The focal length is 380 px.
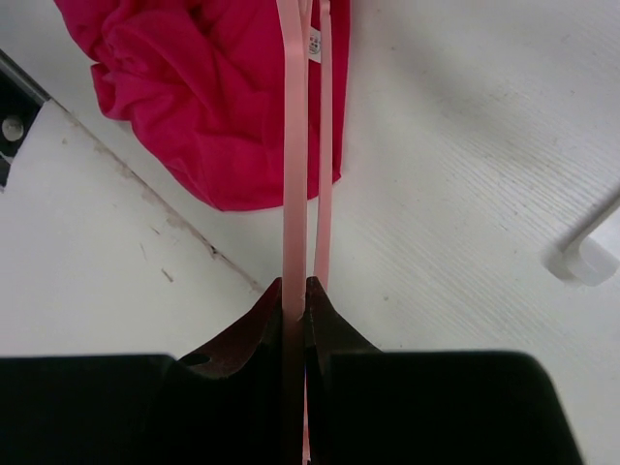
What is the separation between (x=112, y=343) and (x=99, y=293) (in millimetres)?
56

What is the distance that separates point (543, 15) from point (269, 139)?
23.1cm

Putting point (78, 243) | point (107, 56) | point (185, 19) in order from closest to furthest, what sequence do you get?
point (185, 19) < point (107, 56) < point (78, 243)

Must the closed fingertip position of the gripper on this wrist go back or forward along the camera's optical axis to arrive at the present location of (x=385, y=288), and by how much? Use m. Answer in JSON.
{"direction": "forward", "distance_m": 0.179}

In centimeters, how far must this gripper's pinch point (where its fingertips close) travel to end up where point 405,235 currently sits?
19.2

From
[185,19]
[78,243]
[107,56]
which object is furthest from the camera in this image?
[78,243]

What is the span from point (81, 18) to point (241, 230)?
0.736 ft

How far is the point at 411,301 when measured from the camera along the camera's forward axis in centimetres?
32.2

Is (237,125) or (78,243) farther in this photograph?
(78,243)

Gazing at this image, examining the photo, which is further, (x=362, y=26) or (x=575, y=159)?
(x=362, y=26)

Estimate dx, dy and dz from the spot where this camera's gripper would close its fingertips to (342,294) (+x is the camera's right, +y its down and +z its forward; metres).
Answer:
(0.032, 0.033, 0.189)

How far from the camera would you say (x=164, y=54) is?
11.90 inches

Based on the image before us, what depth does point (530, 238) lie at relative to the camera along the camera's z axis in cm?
29.5

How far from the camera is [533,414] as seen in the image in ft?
0.10

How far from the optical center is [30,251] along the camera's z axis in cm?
43.3

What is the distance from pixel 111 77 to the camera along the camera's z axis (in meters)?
0.33

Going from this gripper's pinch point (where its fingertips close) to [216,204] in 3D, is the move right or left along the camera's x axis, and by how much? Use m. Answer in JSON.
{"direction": "left", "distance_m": 0.080}

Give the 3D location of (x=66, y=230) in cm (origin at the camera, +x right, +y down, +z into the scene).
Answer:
(-27.1, -0.6, 41.8)

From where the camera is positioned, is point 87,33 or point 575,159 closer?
point 575,159

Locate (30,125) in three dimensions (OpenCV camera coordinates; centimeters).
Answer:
(-31.5, -12.3, 42.4)

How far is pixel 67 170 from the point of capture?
414 mm

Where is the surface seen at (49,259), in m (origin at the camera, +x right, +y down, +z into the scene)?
(-0.295, 0.027, 0.426)

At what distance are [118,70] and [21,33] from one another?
0.666ft

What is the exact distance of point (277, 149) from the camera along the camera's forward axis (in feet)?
1.09

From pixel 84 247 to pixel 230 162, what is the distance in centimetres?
20.7

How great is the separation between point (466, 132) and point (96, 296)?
40.1 centimetres

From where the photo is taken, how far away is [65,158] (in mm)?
414
